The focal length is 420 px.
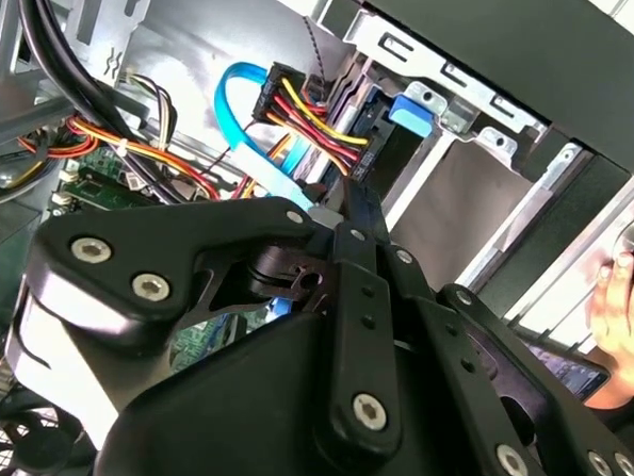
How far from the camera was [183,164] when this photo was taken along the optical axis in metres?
0.242

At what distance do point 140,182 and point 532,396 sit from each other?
28.6cm

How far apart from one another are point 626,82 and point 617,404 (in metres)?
0.464

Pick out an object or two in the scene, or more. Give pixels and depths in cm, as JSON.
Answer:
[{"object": "drive", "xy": [379, 130], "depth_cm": 17.0}]

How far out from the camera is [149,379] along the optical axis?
70 mm

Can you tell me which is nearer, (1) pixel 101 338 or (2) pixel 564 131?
(1) pixel 101 338

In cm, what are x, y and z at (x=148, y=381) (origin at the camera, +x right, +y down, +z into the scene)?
(-2.8, 2.4, 7.0)

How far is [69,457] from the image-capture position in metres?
0.325

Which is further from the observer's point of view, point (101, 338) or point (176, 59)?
point (176, 59)

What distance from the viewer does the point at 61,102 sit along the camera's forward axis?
26.7 cm

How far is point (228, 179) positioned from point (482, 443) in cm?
29.9

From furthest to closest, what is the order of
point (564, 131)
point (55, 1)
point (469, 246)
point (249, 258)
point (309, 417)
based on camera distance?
1. point (55, 1)
2. point (469, 246)
3. point (564, 131)
4. point (249, 258)
5. point (309, 417)

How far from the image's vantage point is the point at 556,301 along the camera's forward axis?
0.400 meters

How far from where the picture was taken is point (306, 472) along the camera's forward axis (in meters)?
0.060

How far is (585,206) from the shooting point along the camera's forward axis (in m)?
0.163

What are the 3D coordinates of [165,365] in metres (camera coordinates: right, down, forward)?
(-0.026, 0.022, 0.074)

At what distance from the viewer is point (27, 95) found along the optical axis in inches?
9.04

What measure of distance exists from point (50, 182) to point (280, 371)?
0.337m
